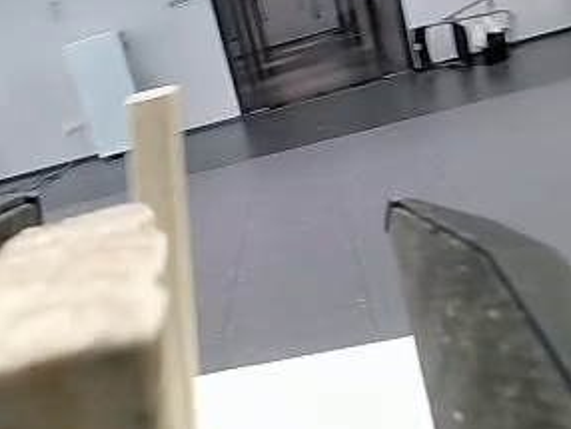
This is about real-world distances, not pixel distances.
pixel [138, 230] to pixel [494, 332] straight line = 47 millimetres
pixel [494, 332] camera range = 75 millimetres
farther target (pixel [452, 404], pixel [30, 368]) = pixel [452, 404]
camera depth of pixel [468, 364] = 80 millimetres
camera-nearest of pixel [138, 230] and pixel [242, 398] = pixel [138, 230]
